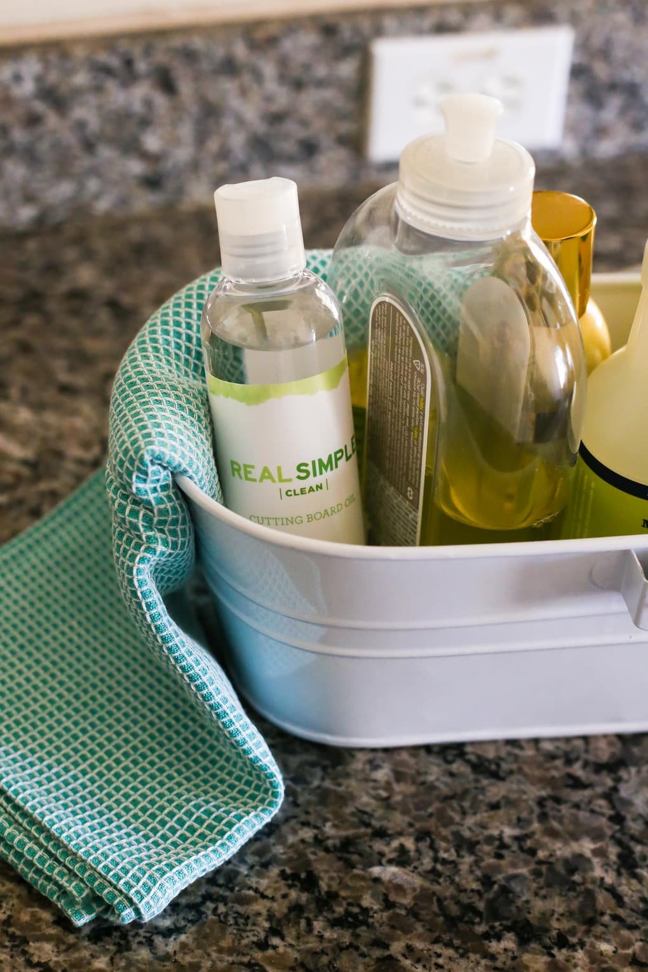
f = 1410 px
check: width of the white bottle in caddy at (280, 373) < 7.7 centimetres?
Yes.
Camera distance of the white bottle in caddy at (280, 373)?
~49.3 centimetres.
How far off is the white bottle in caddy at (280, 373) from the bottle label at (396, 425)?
~5.4 centimetres.
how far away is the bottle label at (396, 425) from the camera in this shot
~52.2 centimetres.
